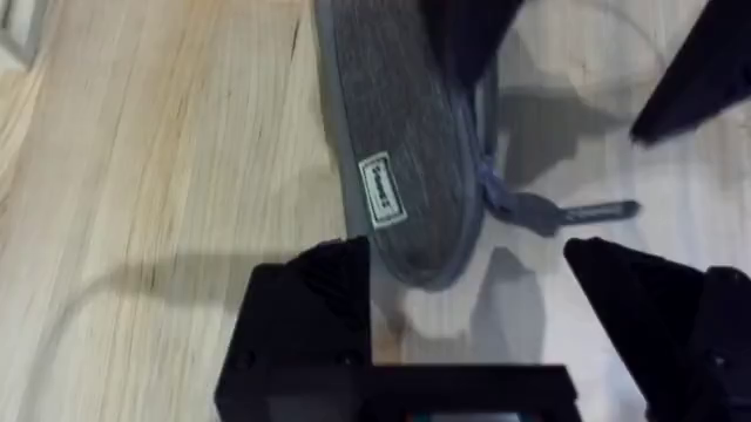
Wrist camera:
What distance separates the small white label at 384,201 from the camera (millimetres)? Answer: 219 millimetres
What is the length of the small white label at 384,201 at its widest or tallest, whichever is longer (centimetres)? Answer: 3.7 centimetres
